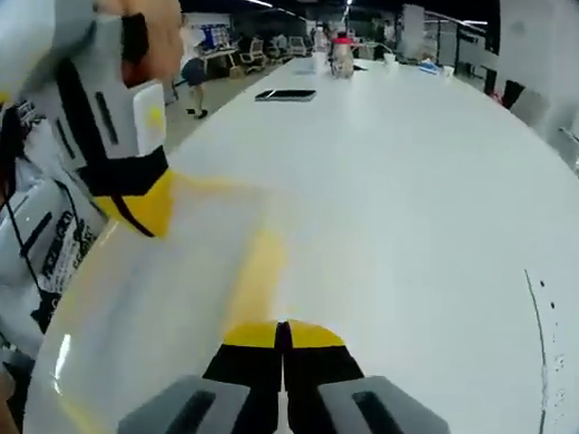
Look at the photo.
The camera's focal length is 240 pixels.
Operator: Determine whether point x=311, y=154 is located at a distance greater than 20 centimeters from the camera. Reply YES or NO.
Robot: YES
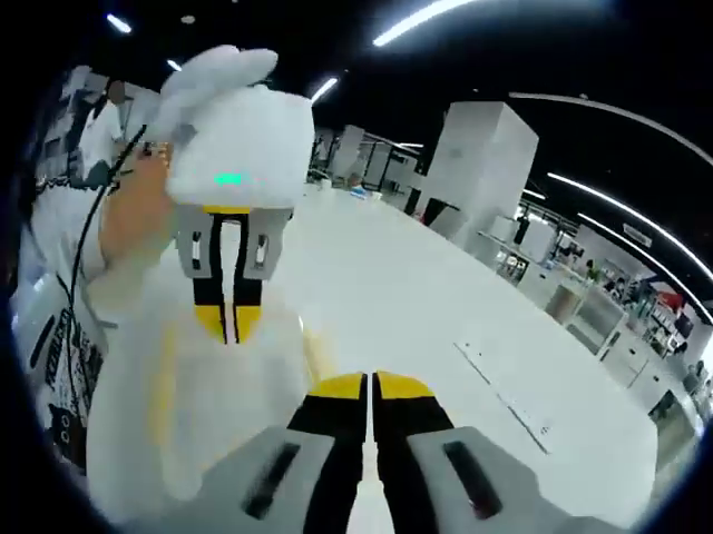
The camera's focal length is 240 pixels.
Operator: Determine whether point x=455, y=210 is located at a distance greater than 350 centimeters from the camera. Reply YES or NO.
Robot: NO
